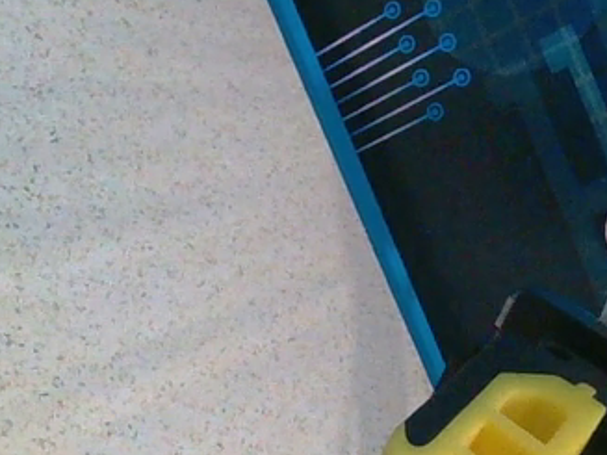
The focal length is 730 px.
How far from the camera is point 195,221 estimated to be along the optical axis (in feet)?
1.69

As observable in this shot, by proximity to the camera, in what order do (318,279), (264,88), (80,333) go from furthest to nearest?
(264,88), (318,279), (80,333)

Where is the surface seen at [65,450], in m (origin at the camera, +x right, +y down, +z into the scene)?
(-0.117, 0.111, 0.371)

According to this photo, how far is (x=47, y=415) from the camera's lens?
14.62 inches

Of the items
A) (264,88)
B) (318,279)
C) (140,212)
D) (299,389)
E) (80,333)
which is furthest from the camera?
(264,88)

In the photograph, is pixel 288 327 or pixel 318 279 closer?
pixel 288 327

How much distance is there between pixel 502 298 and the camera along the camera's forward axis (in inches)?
27.80

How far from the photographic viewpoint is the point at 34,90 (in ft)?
1.48

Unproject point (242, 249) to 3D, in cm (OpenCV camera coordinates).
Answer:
(-4.3, 1.7, 54.2)

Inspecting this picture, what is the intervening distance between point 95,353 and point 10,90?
15.6cm

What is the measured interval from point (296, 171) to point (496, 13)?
245 mm

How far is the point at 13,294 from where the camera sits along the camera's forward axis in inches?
15.16

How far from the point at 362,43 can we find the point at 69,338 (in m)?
0.47

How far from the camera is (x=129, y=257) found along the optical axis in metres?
0.46

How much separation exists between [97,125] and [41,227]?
0.299 ft

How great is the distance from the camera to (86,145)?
466mm

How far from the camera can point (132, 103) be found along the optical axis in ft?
1.69

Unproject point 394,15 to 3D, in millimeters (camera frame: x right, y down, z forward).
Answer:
(93, -211, 734)

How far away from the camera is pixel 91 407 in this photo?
0.39 m

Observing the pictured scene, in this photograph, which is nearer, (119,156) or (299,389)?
(119,156)

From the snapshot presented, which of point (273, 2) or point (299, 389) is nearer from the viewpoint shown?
point (299, 389)

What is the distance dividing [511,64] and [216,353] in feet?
1.31

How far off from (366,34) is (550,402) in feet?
2.18
